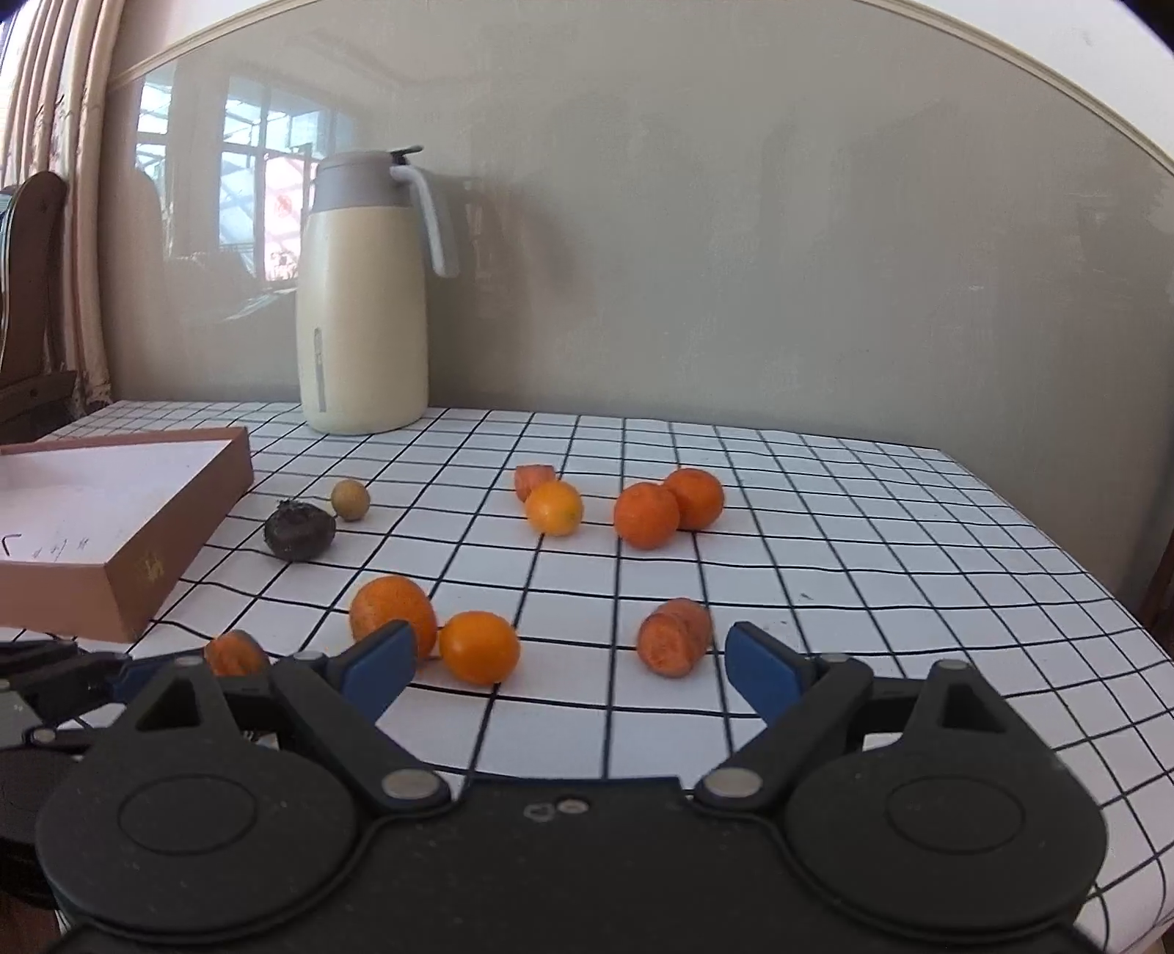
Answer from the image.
Tell me how wide the reddish-brown fruit at pixel (646,514) is. Report lengths in meters.

About 0.039 meters

Range to the shallow brown cardboard tray? Report lengths in meters.

About 0.194 meters

Where along the depth axis is the cream thermos jug, counting from the camera? Report lengths in meters.

About 0.440 meters

